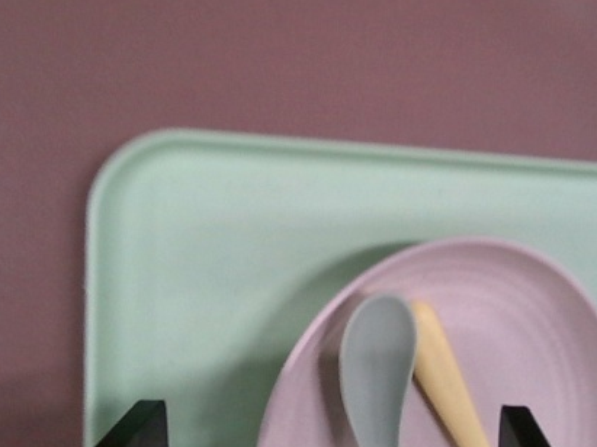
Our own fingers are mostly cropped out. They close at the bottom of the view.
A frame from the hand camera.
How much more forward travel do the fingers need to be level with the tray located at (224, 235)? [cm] 7.0
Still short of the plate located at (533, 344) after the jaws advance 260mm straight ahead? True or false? False
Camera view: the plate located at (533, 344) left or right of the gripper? right
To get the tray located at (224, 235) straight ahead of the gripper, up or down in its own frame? up
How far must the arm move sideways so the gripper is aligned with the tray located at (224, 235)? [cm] left 4.9
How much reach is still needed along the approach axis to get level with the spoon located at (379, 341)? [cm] 6.8
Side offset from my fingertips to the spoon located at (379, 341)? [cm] right 1.5
